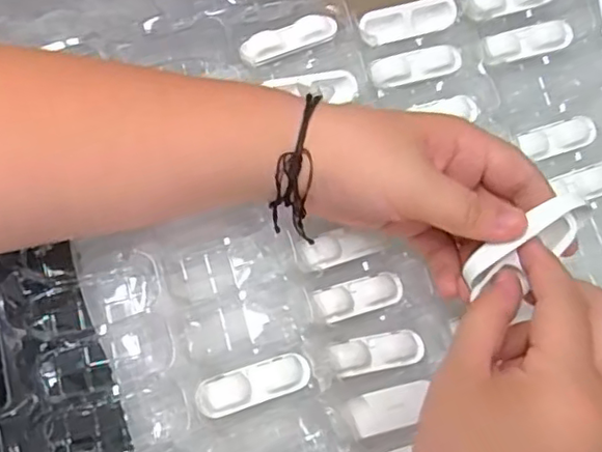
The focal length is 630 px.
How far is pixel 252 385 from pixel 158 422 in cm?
5.2

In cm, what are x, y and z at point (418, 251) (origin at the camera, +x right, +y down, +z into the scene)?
(6.4, 1.4, 34.7)

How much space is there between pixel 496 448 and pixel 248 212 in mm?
189

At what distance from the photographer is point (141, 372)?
0.34 meters

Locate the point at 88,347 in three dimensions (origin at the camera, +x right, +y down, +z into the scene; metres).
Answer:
(-0.111, 0.064, 0.333)

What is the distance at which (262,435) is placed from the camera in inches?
13.43

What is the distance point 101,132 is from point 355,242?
0.550ft

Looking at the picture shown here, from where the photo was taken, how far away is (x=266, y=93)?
0.993 feet

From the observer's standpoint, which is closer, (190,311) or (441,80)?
(190,311)

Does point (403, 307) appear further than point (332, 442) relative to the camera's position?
Yes

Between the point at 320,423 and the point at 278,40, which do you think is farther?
the point at 278,40

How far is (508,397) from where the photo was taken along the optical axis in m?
0.25

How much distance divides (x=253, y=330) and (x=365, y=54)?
0.19m

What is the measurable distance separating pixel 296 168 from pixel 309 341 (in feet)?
0.36

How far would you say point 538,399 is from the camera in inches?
9.47

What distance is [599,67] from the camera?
0.41 metres

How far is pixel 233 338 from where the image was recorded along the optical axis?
1.164 ft

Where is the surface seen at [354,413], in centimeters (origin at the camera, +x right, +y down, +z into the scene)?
(2.9, 10.1, 34.2)

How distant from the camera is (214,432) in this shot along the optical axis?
1.097ft

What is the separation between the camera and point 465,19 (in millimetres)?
414

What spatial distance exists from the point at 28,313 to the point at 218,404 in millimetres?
111
